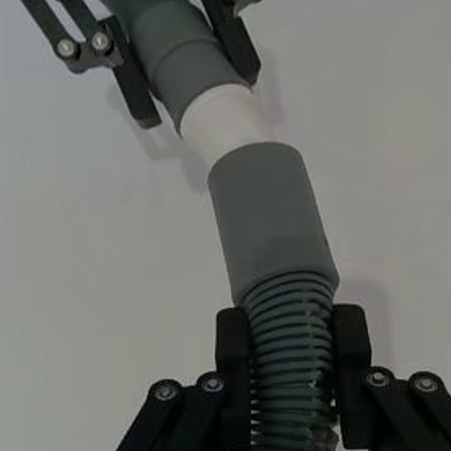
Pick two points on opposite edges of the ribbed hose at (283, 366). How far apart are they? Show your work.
Physical span ~ 1.9 cm
Edges: (254, 366), (331, 366)
Span in pixels = 331 - 254 = 77 px
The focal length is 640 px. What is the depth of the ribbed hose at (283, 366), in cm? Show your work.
Depth = focal length * physical span / span in pixels = 640 * 1.9 / 77 = 15.8 cm
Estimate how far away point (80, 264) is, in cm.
29.1
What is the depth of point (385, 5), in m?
0.407
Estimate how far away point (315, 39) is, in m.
0.387
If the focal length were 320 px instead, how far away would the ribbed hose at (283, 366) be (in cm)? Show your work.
Depth = focal length * physical span / span in pixels = 320 * 1.9 / 77 = 7.9 cm
